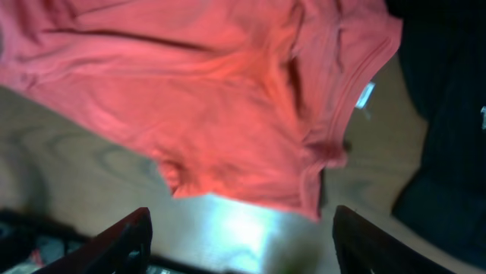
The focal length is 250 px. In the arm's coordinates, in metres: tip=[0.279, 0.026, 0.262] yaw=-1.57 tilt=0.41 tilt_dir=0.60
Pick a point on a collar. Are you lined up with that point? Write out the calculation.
Collar: pixel (351, 90)
Going straight down, the gripper lands at: (286, 143)
Offset right in the image ≈ 0.085 m
Offset up in the image ≈ 0.075 m
Image right, in the arm's axes = (cos(yaw), sin(yaw)) = (cos(-1.57), sin(-1.57)) = (0.001, -1.000)
Image up, in the arm's axes = (-sin(yaw), cos(yaw)) = (1.000, 0.001)
Move = offset right × image right + offset up × image up = 0.085 × (0.001, -1.000) + 0.075 × (1.000, 0.001) = (0.075, -0.085) m
Target = tip + move = (0.279, 0.026) + (0.075, -0.085) = (0.354, -0.059) m
Length of the move = √(0.075² + (-0.085)²) = 0.113 m
Lined up (within 0.02 m)? 0.113 ≥ 0.02, so no
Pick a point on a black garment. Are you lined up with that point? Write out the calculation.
Black garment: pixel (448, 130)
Going straight down, the gripper lands at: (286, 143)
Offset right in the image ≈ 0.197 m
Offset up in the image ≈ 0.025 m
Image right, in the arm's axes = (cos(yaw), sin(yaw)) = (cos(-1.57), sin(-1.57)) = (0.001, -1.000)
Image up, in the arm's axes = (-sin(yaw), cos(yaw)) = (1.000, 0.001)
Move = offset right × image right + offset up × image up = 0.197 × (0.001, -1.000) + 0.025 × (1.000, 0.001) = (0.025, -0.197) m
Target = tip + move = (0.279, 0.026) + (0.025, -0.197) = (0.304, -0.171) m
Length of the move = √(0.025² + (-0.197)²) = 0.199 m
Lined up (within 0.02 m)? 0.199 ≥ 0.02, so no
